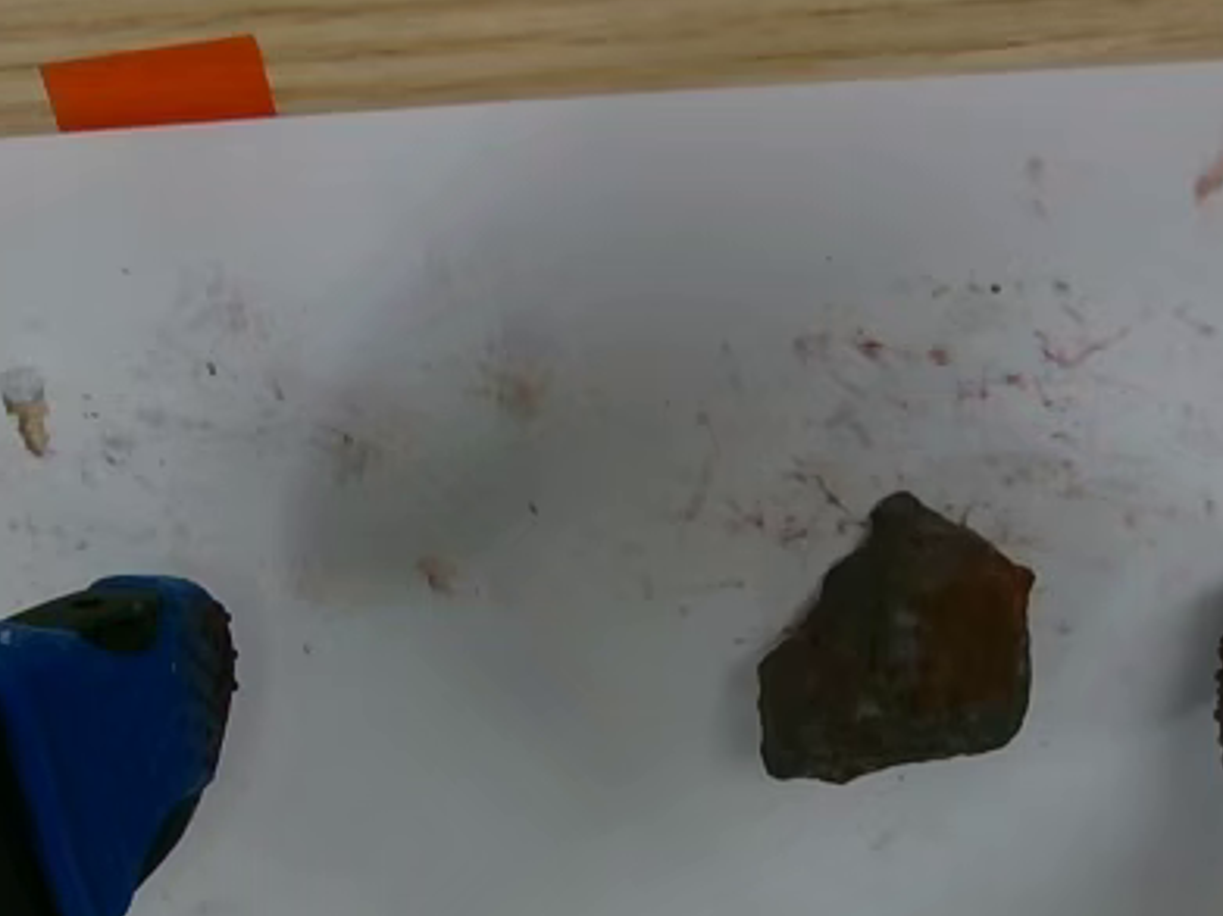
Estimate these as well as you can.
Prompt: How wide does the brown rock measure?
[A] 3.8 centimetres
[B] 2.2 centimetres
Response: [B] 2.2 centimetres

